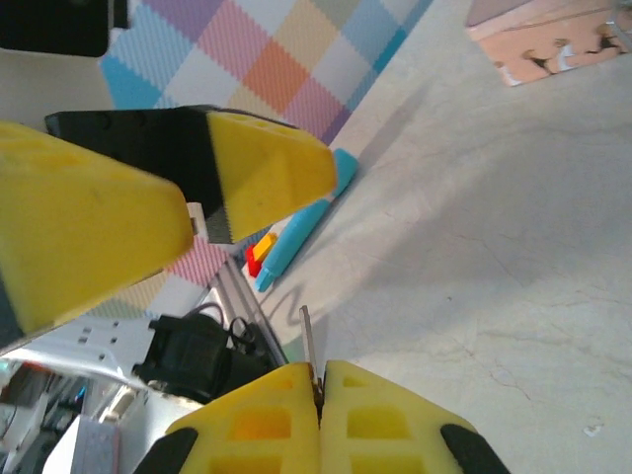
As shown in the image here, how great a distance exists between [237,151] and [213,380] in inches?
12.11

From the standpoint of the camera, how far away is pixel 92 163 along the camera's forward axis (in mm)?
84

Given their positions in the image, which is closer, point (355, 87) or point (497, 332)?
point (497, 332)

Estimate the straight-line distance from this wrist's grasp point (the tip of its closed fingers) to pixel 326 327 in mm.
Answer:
360

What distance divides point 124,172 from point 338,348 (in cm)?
36.4

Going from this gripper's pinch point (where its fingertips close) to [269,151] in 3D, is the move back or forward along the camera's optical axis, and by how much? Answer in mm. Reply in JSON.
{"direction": "forward", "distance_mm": 59}

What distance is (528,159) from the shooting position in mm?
349

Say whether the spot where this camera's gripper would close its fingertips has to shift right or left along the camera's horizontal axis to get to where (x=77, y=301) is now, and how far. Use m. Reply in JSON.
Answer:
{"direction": "left", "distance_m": 0.049}

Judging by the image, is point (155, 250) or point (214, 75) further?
point (214, 75)

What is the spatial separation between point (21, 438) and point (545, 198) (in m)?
1.414

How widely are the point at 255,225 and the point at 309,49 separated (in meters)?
0.579

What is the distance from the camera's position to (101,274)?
0.256ft

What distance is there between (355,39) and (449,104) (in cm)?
29.4

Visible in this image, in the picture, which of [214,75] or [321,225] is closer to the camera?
[321,225]

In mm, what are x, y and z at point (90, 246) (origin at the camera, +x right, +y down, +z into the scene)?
(-44, 2, 76)

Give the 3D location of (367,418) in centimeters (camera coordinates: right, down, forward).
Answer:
(1.0, 3.3, 7.2)

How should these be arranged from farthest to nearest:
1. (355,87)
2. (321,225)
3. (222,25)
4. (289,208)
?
1. (355,87)
2. (222,25)
3. (321,225)
4. (289,208)

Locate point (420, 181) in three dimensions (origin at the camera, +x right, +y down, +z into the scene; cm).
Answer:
(12.4, -6.5, 44.3)

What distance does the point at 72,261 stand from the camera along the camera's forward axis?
7.5 cm

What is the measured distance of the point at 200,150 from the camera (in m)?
0.167

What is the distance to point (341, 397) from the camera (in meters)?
0.073

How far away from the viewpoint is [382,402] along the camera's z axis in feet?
0.235

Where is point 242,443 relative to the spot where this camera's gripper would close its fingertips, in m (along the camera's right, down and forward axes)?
(-0.012, -0.003, -0.033)

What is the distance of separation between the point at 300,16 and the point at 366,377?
674 mm

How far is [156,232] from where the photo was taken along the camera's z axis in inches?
3.17

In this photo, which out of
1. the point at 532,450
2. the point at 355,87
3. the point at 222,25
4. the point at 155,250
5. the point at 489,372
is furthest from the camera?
the point at 355,87

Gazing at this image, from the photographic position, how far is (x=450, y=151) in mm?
429
